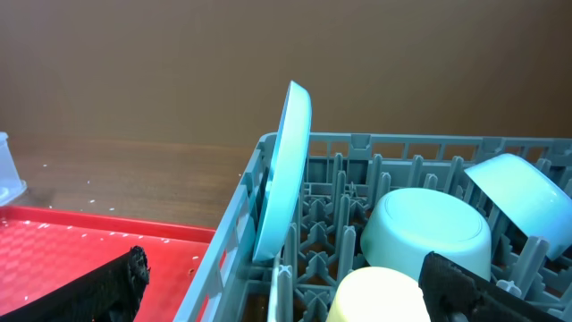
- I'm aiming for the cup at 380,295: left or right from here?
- Right.
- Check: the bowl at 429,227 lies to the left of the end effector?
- No.
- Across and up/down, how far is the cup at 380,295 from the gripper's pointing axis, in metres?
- 0.055 m to the right and 0.066 m down.
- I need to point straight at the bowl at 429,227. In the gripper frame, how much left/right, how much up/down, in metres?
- 0.128 m to the right and 0.088 m down.
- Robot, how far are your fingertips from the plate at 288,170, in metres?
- About 0.102 m.
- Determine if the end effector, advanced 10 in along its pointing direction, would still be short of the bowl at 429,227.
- No.
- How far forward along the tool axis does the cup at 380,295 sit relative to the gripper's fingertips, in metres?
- About 0.045 m.
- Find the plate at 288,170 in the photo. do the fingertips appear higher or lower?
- Lower.
